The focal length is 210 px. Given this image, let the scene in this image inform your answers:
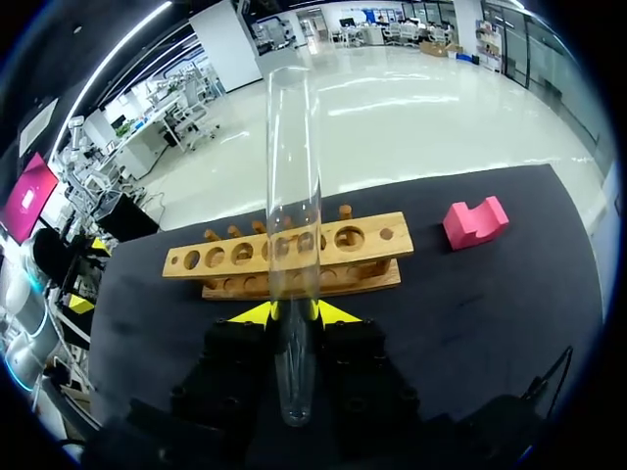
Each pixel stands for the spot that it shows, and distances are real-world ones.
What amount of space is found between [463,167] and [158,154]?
172.95 inches

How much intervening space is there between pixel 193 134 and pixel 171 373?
3.388m

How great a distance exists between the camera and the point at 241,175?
1.802 m

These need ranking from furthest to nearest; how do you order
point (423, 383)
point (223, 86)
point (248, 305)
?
point (223, 86), point (248, 305), point (423, 383)

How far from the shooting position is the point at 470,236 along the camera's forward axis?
171 millimetres

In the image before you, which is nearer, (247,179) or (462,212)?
(462,212)

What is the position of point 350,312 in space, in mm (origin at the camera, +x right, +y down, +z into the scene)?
(50, 87, 195)

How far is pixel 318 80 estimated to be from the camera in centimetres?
294.1

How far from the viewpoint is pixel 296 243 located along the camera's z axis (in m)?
0.096

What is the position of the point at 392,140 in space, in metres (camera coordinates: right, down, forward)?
(0.824, -0.791, 1.619)

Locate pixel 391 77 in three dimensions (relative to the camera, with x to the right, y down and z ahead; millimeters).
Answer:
(1502, -2500, 2520)

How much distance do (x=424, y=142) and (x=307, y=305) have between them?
1988 millimetres

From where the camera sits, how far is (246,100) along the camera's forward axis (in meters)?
3.195

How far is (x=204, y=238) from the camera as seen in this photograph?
12.12 inches

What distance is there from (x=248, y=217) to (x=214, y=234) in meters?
0.099

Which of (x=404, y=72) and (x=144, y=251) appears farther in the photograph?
(x=404, y=72)

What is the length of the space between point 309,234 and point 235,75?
5174 mm

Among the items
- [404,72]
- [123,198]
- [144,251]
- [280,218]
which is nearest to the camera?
[280,218]

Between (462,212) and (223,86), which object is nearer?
(462,212)

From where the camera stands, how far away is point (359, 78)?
2682 millimetres

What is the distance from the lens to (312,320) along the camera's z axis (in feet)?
0.301

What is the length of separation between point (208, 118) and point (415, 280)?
13.430ft

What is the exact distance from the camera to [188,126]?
2.366m
